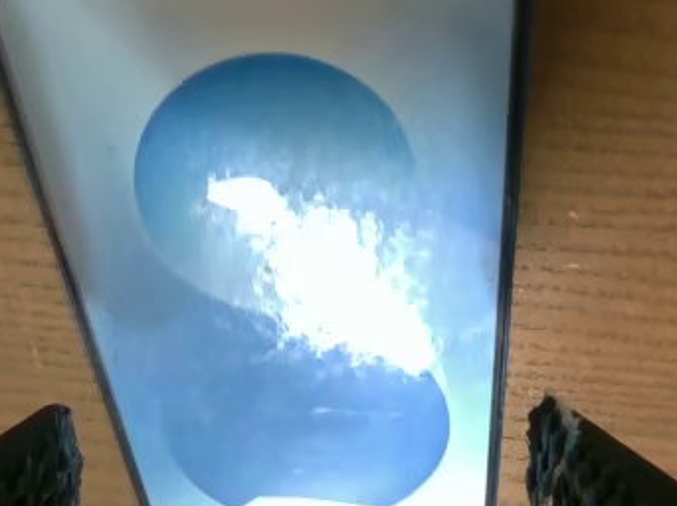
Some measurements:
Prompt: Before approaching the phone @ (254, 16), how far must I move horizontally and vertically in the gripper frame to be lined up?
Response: 0.3 in to the left, 2.3 in up

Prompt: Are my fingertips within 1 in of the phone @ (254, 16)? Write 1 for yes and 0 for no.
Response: 0

